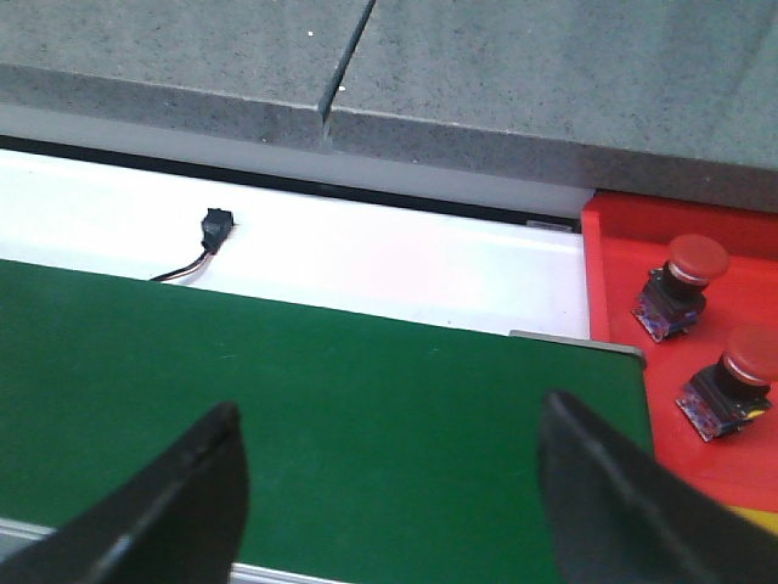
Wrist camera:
| sideways alignment to the red button at [698, 256] (m; count right as positive) | 0.199 |
| the red tray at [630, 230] L/R of the fingertips | right |
